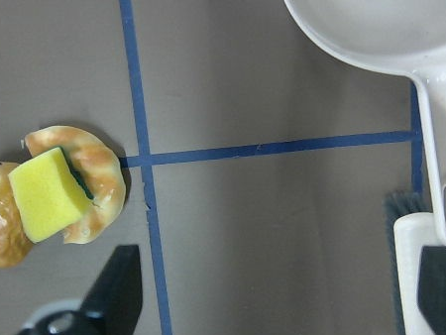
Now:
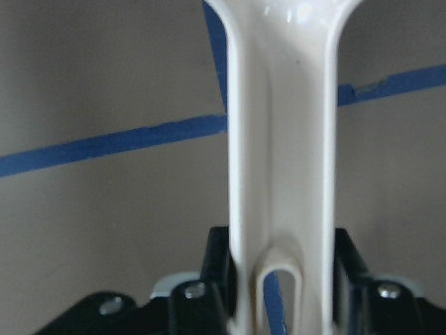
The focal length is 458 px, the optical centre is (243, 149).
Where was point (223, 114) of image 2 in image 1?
[409, 130]
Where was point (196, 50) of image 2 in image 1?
[403, 98]
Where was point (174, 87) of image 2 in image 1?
[389, 115]
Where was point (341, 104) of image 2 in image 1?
out of view
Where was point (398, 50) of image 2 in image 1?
out of view
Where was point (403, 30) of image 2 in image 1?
out of view
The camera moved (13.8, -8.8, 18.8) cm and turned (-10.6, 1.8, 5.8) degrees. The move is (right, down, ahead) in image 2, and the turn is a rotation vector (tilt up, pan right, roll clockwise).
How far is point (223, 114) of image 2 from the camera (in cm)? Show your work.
Same point in image 1: (409, 130)
Lens distortion: small
Corrected for the turn = (409, 130) rotated by (10.6, -1.8, -5.8) degrees = (390, 28)
Parallax in x = 390 − 223 = 167 px
Pixels from centre = 390 − 243 = 147 px
Depth = (focal length × move right − pixels from centre × move ahead) ÷ parallax = (458 × 13.8 − 147 × 18.8) ÷ 167 = (6320.4 − 2763.6) ÷ 167 = 3556.8 ÷ 167 = 21.3 cm
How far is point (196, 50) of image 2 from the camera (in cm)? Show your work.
Same point in image 1: (403, 98)
Lens distortion: small
Corrected for the turn = (403, 98) rotated by (10.6, -1.8, -5.8) degrees = (383, -5)
Parallax in x = 383 − 196 = 187 px
Pixels from centre = 383 − 243 = 140 px
Depth = (focal length × move right − pixels from centre × move ahead) ÷ parallax = (458 × 13.8 − 140 × 18.8) ÷ 187 = (6320.4 − 2632) ÷ 187 = 3688.4 ÷ 187 = 19.7 cm
